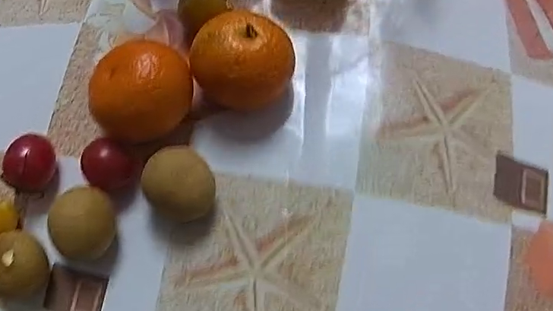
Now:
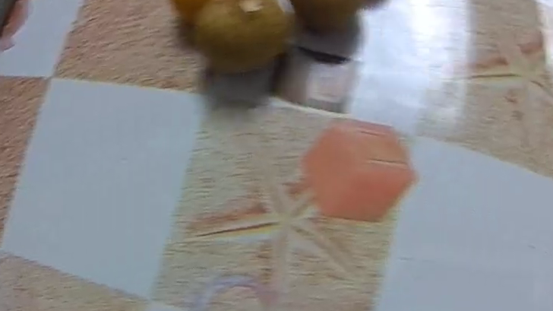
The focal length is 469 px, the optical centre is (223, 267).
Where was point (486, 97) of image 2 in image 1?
[215, 300]
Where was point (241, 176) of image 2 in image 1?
out of view
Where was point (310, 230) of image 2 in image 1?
out of view
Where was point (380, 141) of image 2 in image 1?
out of view
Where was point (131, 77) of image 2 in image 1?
out of view
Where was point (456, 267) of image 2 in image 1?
out of view
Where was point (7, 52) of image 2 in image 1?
out of view
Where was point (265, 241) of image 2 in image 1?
out of view
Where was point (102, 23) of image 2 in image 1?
out of view
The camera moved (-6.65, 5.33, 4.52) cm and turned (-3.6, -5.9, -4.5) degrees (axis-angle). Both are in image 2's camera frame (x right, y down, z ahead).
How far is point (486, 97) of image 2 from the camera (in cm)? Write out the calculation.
In image 1: (215, 300)
Lens distortion: too large to triangulate
Estimated depth ≈ 11.9 cm
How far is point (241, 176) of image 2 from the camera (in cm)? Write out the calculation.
In image 1: out of view, so can't triangulate
Estimated depth ≈ 13.6 cm
